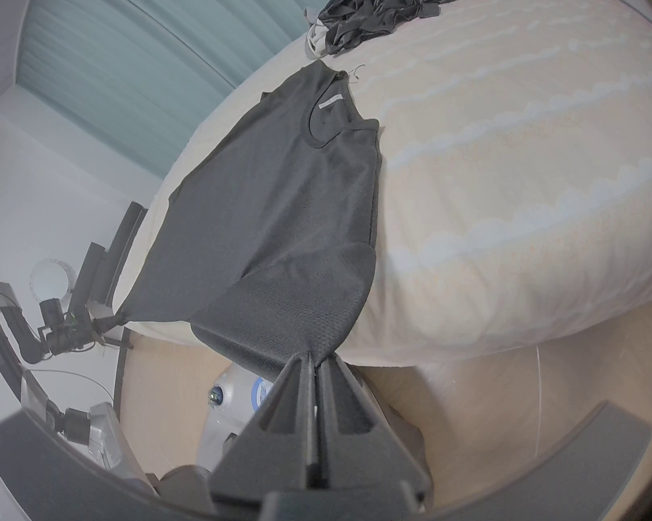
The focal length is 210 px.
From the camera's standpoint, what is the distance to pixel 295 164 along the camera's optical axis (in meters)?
0.209

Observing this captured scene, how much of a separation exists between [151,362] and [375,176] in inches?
76.00

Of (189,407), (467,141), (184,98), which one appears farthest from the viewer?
(184,98)

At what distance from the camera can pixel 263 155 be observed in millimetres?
267

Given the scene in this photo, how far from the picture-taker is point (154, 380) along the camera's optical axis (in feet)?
3.579

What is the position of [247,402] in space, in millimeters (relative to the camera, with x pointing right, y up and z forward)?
(-141, -268, 333)

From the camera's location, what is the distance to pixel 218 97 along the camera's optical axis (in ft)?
4.299

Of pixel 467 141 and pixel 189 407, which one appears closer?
pixel 467 141

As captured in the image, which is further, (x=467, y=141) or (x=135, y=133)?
(x=135, y=133)

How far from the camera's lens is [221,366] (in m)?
0.814

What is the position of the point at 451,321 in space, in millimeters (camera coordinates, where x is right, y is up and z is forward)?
(78, -38, 118)

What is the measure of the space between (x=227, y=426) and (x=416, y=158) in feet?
1.762

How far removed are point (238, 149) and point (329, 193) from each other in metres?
0.288

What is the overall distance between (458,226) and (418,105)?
0.420 feet

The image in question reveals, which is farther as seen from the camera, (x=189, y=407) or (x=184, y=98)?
(x=184, y=98)

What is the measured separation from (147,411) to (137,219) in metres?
1.899

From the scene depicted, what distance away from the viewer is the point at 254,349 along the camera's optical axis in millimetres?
120

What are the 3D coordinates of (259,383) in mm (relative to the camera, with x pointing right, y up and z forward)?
(-118, -227, 344)

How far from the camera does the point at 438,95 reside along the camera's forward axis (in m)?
0.145

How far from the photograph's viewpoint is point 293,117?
0.267 m

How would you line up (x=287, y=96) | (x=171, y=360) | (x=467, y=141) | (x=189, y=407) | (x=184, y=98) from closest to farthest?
(x=467, y=141) < (x=287, y=96) < (x=189, y=407) < (x=171, y=360) < (x=184, y=98)

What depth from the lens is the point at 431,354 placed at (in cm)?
14.9

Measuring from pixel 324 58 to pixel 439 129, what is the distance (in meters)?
0.410
